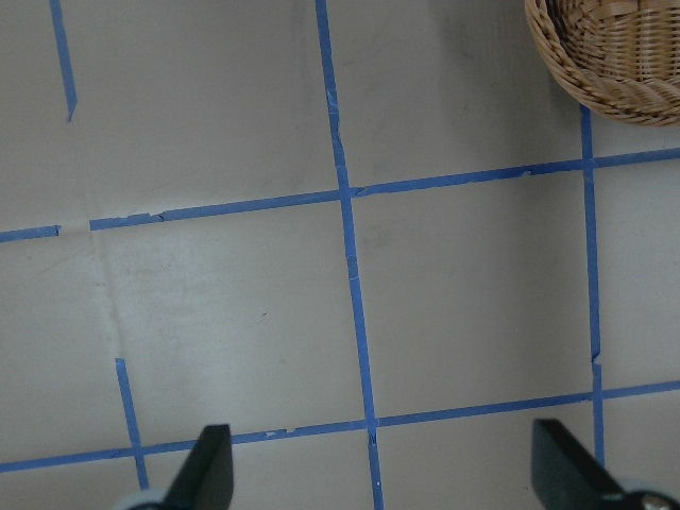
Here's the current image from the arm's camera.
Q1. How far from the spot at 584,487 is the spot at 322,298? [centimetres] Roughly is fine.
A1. 38 cm

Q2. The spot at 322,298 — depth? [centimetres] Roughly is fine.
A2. 49 cm

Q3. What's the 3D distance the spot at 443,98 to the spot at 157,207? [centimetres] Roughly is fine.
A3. 29 cm

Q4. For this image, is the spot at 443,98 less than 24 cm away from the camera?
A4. no

